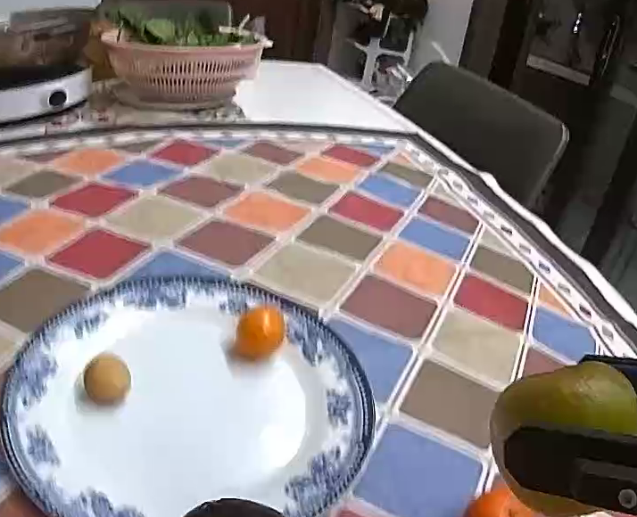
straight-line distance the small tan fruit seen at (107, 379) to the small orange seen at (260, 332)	9.9 cm
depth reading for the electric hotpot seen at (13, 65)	64.3 cm
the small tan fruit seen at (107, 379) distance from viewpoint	28.4 cm
